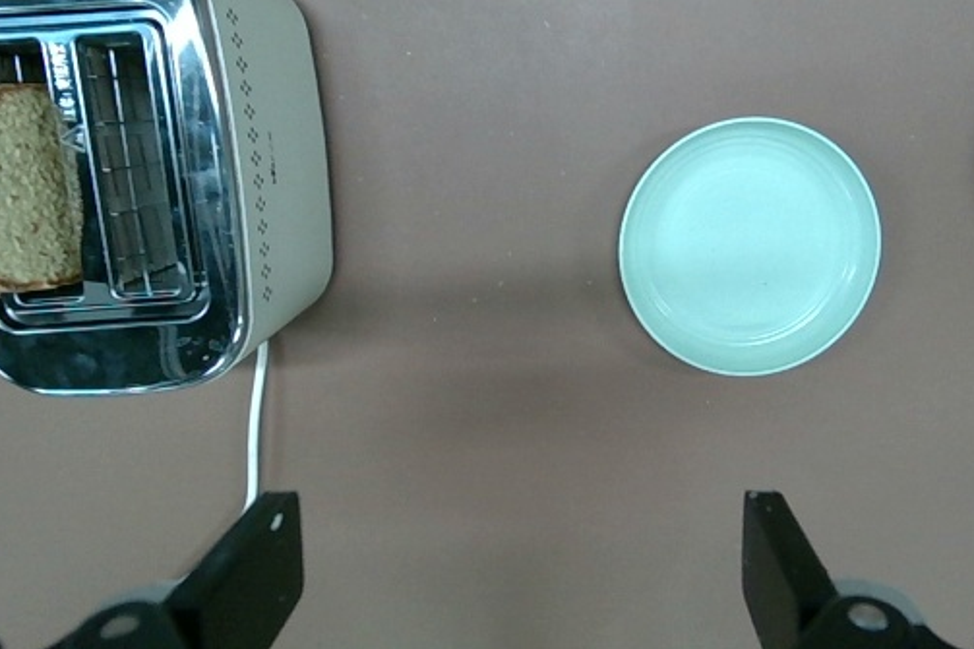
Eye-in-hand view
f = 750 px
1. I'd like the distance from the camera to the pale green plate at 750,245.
The depth is 22.9 inches.
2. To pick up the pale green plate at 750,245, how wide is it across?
I'd estimate 7.9 inches.
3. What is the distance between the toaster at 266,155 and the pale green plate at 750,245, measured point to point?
13.9 inches or so.
